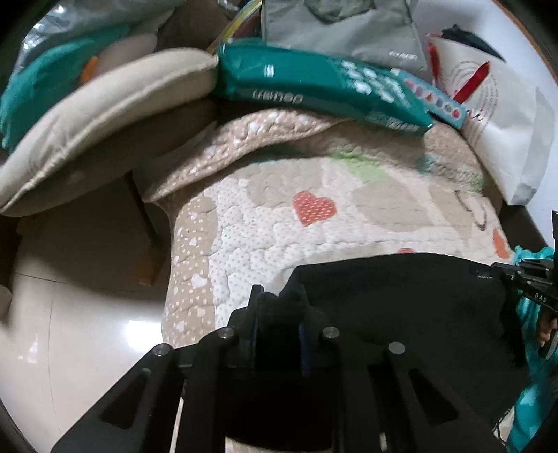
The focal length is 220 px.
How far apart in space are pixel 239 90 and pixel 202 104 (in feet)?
0.150

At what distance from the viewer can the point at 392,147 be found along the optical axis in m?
0.295

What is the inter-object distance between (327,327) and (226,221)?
0.455ft

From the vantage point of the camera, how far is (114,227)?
19.99 inches

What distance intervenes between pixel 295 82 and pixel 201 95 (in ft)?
0.354

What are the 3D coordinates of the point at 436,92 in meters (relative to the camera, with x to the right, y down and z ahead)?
(0.340, -0.308, 0.291)

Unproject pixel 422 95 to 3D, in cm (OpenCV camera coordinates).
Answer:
(30.4, -29.5, 30.7)

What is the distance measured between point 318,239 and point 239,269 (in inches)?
2.92

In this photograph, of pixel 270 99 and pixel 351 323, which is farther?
pixel 270 99

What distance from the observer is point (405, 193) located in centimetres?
26.6

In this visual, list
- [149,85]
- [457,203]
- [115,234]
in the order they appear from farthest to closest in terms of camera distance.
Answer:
[115,234] > [457,203] > [149,85]

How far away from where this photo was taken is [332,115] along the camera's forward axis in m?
0.247

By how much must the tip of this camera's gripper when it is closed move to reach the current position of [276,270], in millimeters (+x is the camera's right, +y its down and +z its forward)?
(-2, -6, 40)

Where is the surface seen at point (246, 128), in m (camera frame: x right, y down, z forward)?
(-0.037, -0.119, 0.217)

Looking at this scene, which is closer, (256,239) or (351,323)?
(351,323)

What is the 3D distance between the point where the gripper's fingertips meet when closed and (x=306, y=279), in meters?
0.029

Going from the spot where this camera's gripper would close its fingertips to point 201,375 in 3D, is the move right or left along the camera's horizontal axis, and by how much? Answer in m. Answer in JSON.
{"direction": "left", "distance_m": 0.024}

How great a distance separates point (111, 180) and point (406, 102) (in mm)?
413

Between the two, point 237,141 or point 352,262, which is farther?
point 237,141

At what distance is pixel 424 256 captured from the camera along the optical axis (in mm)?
191

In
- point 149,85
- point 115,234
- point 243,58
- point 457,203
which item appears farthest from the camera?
point 115,234

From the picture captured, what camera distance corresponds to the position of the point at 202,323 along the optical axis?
5.89 inches

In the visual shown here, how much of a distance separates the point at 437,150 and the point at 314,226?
35.1cm

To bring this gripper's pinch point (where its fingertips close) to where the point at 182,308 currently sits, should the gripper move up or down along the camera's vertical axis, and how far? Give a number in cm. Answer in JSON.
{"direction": "down", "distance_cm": 2.8}

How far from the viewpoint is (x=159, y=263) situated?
42.7cm

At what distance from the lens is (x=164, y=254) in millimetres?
452

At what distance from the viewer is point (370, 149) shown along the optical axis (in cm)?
29.1
